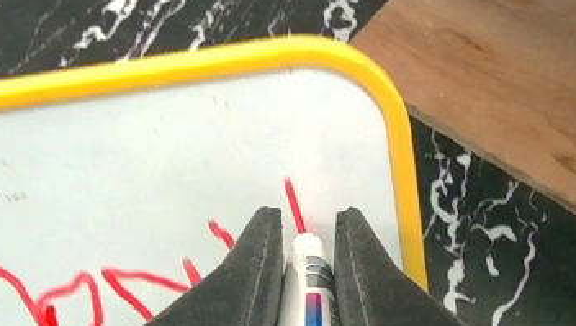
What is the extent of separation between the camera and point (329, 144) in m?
0.170

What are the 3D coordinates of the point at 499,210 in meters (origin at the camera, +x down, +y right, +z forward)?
(0.027, 0.121, 0.399)

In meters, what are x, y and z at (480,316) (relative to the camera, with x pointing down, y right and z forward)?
(0.081, 0.102, 0.374)

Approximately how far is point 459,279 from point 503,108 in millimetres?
107

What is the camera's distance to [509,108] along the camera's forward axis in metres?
0.416

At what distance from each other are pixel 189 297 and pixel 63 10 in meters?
0.493

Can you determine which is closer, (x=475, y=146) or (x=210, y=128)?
(x=210, y=128)

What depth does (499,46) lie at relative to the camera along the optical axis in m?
0.438

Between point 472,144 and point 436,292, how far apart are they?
0.297 ft

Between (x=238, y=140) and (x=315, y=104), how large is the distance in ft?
0.068

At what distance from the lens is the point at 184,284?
190 millimetres

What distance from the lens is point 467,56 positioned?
1.442 feet

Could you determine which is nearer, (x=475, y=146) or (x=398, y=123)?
(x=398, y=123)

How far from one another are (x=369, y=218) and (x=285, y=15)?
0.345 metres

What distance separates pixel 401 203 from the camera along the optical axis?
0.174 metres

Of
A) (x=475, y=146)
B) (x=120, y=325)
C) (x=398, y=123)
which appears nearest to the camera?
(x=398, y=123)

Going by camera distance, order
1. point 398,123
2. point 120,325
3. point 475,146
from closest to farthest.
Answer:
point 398,123 → point 120,325 → point 475,146

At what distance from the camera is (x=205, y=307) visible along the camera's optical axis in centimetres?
9.4

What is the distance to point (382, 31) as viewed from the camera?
0.460m

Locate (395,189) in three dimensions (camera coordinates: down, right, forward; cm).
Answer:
(0.6, 2.6, 17.3)

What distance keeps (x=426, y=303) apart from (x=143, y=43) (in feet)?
1.473

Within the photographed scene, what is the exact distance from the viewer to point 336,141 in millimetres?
169

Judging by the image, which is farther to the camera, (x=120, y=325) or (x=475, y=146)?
(x=475, y=146)
